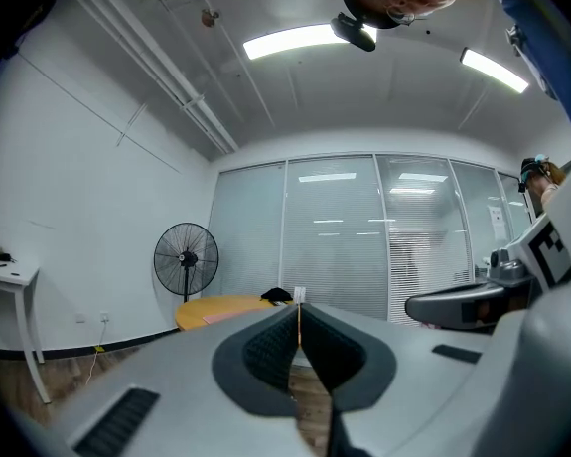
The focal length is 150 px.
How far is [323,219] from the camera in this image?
1.485 m

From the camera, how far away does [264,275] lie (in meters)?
1.505

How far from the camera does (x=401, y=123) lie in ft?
4.915

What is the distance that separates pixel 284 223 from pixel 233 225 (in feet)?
2.065

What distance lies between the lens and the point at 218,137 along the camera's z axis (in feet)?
5.925

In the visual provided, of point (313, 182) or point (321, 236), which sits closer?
point (321, 236)

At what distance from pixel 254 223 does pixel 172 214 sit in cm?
97.4

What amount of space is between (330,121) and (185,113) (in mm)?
1998

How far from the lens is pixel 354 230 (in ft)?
4.494

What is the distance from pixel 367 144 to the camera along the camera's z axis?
5.076ft

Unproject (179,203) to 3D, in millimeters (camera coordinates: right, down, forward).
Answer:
(-1285, -312, 1617)

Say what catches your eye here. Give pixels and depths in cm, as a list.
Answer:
- black standing fan (186,260): 137.7 cm

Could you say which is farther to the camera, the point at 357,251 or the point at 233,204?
the point at 233,204

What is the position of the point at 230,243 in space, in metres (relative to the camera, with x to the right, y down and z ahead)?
(-0.639, 0.177, 1.704)

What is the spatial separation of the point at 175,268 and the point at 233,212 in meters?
0.916

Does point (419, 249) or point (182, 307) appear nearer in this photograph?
point (182, 307)

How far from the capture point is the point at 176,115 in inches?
57.23

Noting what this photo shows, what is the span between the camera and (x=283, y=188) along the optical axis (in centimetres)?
170.3
